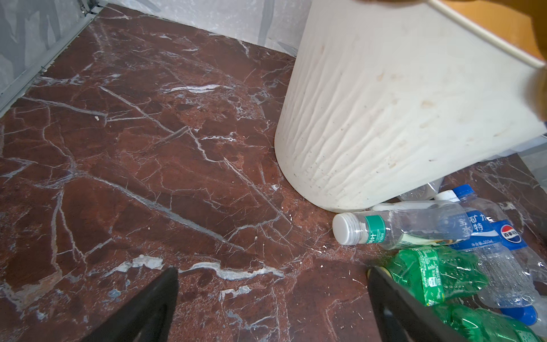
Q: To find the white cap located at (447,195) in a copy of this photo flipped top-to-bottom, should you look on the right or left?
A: right
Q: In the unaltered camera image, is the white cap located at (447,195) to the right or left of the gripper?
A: right
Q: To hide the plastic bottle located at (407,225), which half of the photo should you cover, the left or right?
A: right
